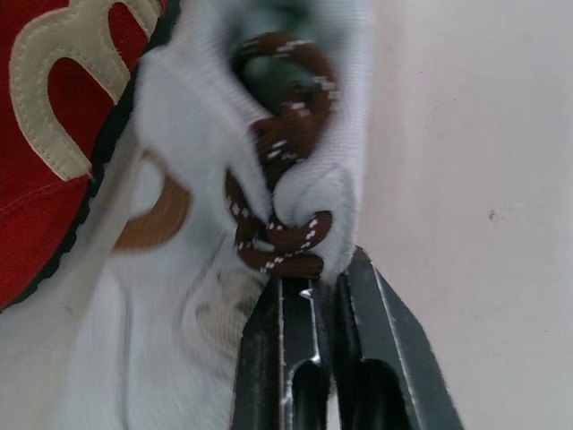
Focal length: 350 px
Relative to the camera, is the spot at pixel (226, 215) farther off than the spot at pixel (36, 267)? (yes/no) No.
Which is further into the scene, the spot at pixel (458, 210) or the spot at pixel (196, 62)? The spot at pixel (458, 210).
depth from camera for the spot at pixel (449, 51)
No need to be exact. 12 centimetres.
